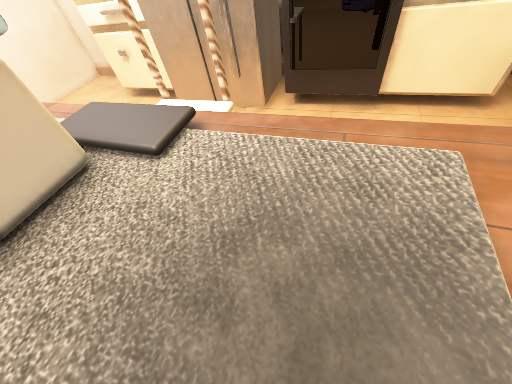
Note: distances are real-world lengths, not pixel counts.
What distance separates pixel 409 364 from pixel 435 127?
0.986 feet

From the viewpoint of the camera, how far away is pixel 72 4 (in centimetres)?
253.0

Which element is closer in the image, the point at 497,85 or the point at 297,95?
the point at 497,85

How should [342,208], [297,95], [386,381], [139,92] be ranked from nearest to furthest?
[386,381], [342,208], [297,95], [139,92]

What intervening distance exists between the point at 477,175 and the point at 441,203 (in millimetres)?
83

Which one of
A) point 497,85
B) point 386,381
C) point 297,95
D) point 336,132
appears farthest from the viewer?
point 297,95

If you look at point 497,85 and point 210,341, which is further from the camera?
point 497,85

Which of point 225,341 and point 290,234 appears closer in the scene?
point 225,341

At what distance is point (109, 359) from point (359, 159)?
0.301m

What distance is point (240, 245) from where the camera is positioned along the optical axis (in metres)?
0.214

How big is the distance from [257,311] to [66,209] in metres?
0.270

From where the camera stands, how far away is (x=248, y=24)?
1.501 m

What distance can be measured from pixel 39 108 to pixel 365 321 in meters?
0.399

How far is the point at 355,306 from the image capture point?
6.59 inches

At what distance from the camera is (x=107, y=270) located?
216 mm

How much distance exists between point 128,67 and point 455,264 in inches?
107.39

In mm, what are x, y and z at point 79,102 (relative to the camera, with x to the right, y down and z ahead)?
(-2049, -1039, 2601)

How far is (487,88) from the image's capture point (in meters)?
1.404

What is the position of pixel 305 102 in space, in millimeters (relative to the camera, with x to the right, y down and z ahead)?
(421, -761, 1905)

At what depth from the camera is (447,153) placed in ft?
0.831

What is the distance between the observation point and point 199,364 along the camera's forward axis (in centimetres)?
15.7

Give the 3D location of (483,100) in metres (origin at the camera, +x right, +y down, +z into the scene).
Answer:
(1.612, -0.648, 1.588)

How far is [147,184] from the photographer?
0.950ft
